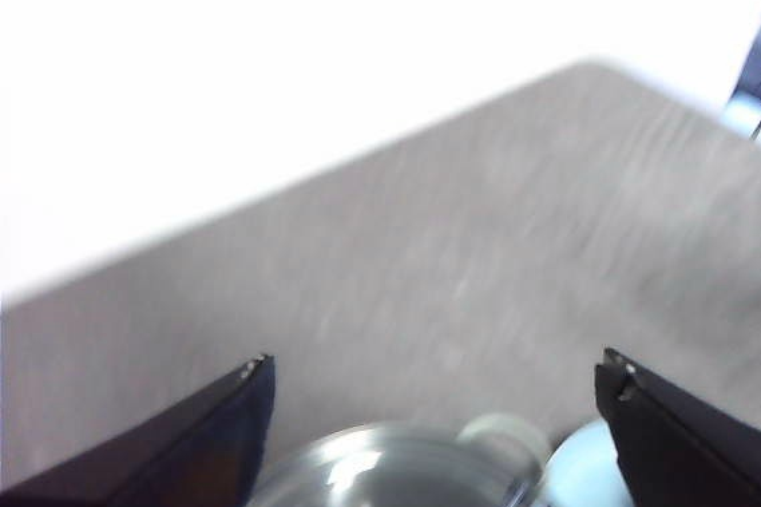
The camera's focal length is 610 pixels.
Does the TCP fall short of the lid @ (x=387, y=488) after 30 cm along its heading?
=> no
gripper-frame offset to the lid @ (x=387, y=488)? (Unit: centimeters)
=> The TCP reaches the lid @ (x=387, y=488) after a tool-frame translation of 3.3 cm left, 21.4 cm down and 20.2 cm forward.
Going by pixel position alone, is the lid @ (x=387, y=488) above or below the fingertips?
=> The lid @ (x=387, y=488) appears below the fingertips in the photo.
